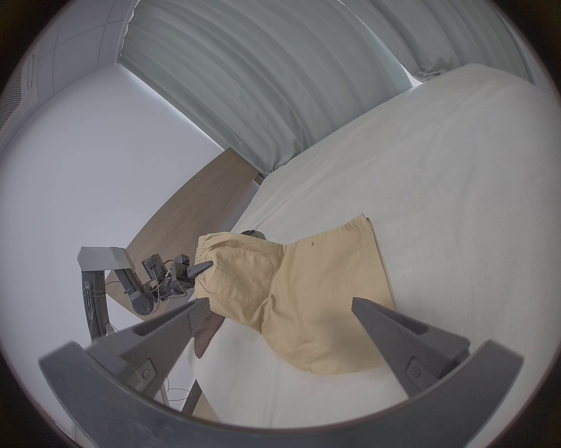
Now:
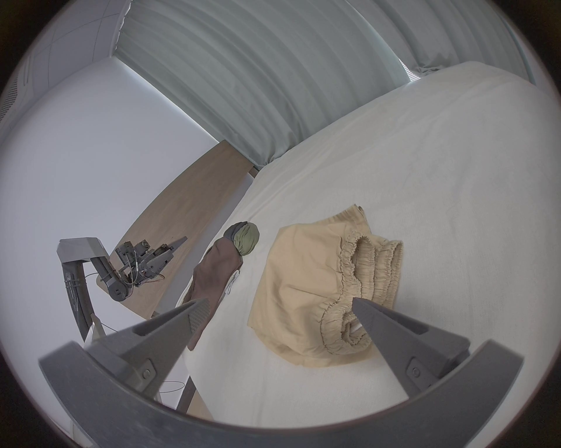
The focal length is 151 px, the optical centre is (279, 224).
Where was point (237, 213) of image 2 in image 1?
[244, 221]
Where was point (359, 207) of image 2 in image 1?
[367, 218]
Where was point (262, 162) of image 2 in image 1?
[267, 169]
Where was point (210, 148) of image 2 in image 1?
[215, 156]
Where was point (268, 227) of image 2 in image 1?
[276, 236]
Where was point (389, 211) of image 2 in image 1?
[396, 223]
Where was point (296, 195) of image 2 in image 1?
[303, 204]
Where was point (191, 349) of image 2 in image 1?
[199, 357]
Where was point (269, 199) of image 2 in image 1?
[276, 207]
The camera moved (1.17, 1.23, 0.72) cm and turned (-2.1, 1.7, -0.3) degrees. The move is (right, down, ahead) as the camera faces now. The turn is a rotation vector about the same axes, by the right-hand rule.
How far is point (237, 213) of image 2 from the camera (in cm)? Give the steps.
In image 1: (244, 221)
Lens distortion: small
Without the rotation = (244, 221) rotated by (2.1, -1.7, 0.3) degrees = (239, 215)
Parallax in x = 239 - 237 = 2 px, too small to triangulate
Estimated depth ≈ 93.5 cm
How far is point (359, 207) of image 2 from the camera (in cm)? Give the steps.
In image 1: (367, 218)
Lens distortion: too large to triangulate
Estimated depth ≈ 26.2 cm
